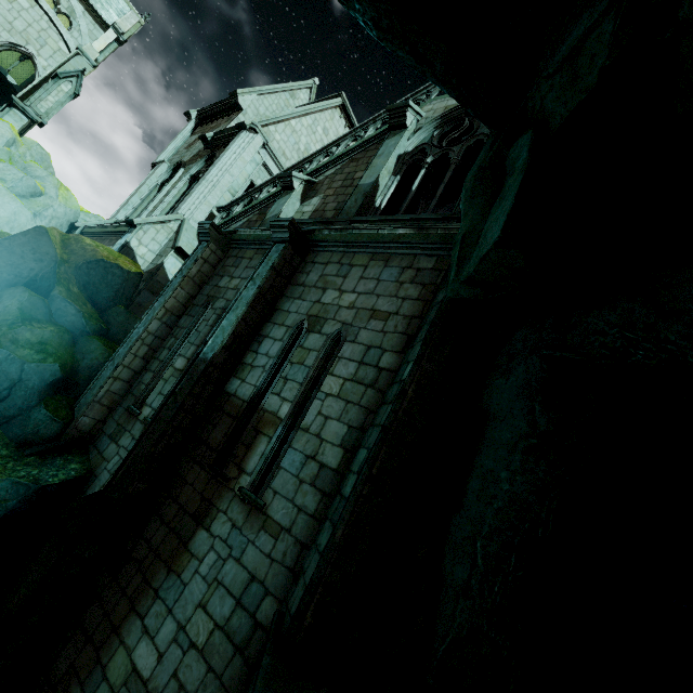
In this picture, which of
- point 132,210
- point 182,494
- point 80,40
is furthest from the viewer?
point 80,40

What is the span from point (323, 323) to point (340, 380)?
1368 millimetres

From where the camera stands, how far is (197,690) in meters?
4.08

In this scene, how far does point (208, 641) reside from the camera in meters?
4.36

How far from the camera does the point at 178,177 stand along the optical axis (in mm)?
17141

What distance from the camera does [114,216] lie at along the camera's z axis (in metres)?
17.8

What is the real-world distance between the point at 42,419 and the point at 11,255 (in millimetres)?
4142

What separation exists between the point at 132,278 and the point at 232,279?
4076 millimetres

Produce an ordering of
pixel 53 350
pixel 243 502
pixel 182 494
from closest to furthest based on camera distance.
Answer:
pixel 243 502, pixel 182 494, pixel 53 350

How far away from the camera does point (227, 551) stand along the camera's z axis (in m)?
4.98

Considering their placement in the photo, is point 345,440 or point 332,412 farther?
point 332,412

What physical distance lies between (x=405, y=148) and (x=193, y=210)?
858cm

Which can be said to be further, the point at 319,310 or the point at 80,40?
the point at 80,40

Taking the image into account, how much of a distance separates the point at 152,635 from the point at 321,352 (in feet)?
15.2

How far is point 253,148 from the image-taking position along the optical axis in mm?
15047

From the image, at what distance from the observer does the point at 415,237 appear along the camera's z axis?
247 inches

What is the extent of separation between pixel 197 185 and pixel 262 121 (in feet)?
14.3

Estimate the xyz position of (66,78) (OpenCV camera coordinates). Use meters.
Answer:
(-13.66, -13.08, 16.91)

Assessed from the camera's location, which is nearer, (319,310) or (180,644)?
(180,644)

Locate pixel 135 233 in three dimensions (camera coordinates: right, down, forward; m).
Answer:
(-7.52, -4.04, 12.38)

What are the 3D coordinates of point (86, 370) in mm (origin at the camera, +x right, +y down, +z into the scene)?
(-6377, 597, 8484)

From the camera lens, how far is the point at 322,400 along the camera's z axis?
5.60 metres

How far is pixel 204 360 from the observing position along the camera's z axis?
6695mm
